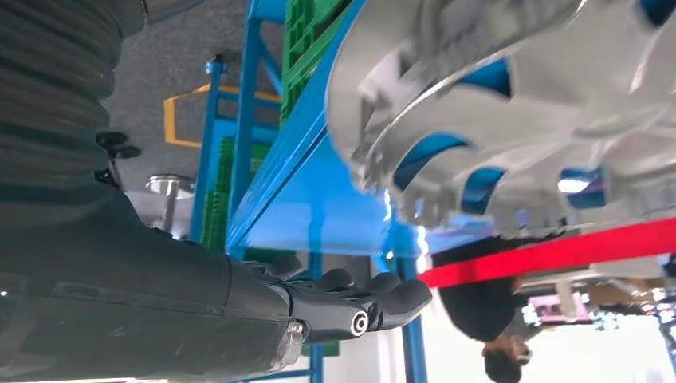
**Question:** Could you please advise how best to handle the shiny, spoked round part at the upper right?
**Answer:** Grip it gently by the rim, avoiding scratches.

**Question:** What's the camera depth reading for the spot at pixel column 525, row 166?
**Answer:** Around 31 centimetres

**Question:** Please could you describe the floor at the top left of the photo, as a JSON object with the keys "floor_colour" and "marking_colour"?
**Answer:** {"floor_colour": "grey", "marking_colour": "yellow"}

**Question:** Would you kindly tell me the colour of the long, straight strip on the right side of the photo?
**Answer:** The strip is bright red.

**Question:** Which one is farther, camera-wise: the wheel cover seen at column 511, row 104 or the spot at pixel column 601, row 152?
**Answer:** The spot at pixel column 601, row 152

